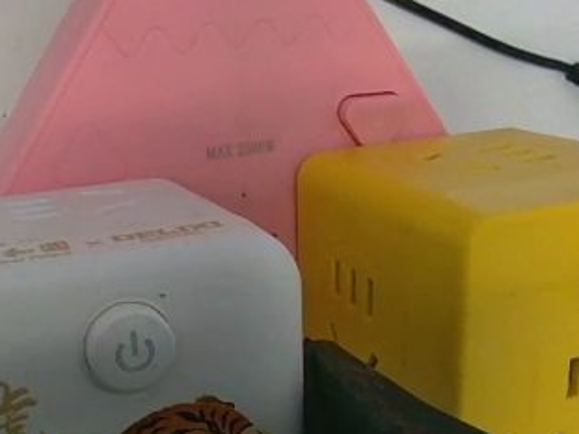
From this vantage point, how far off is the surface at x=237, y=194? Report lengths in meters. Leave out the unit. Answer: 0.177
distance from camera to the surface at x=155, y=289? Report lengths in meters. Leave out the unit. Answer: 0.110
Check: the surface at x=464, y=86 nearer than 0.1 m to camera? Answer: No.
